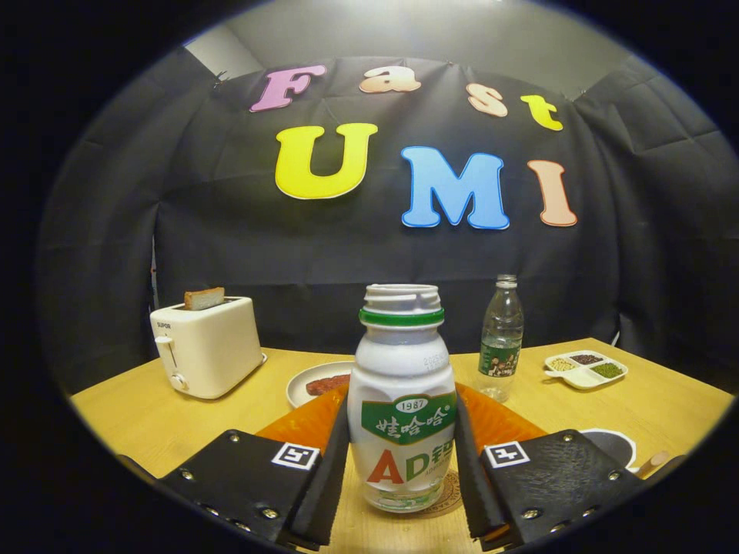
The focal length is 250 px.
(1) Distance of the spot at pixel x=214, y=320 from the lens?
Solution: 32.4 centimeters
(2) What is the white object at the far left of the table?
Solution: It is a toaster.
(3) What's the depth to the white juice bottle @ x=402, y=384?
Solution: 9.1 centimeters
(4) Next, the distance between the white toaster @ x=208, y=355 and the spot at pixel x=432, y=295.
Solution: 34.7 centimeters
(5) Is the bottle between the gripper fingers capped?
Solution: No, it's uncapped
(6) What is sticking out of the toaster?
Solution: A slice of bread
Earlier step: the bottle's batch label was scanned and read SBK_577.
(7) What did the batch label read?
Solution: The batch label read SBK_577.
